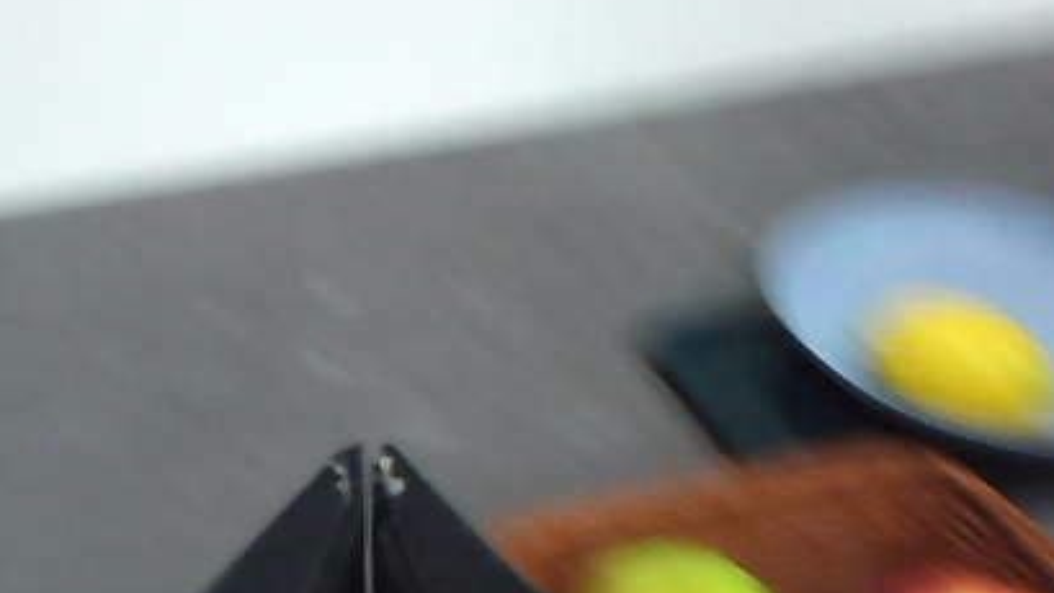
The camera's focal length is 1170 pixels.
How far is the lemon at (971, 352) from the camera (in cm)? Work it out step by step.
True span ~ 5.4 cm
Endpoints: (941, 414), (994, 308)
Span in the image = sqrt((994 - 941)**2 + (414 - 308)**2) = 119 px
Depth = focal length * true span / span in the image = 1170 * 5.4 / 119 = 53.1 cm
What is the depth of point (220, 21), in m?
0.801
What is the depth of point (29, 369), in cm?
64.4
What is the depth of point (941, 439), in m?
0.531
